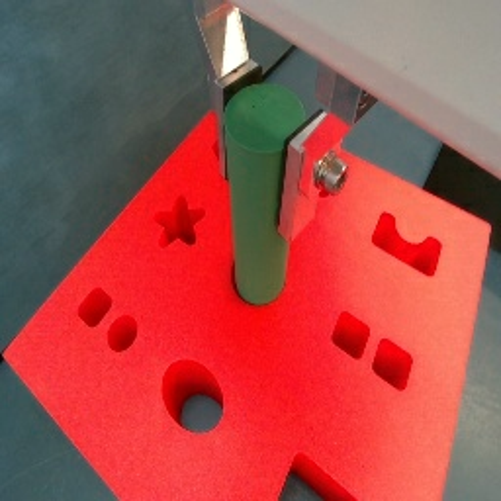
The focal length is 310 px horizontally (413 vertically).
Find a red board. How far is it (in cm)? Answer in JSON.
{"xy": [351, 382], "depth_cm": 16.6}
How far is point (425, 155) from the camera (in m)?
0.315
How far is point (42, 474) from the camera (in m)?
0.195
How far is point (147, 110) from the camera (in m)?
0.293
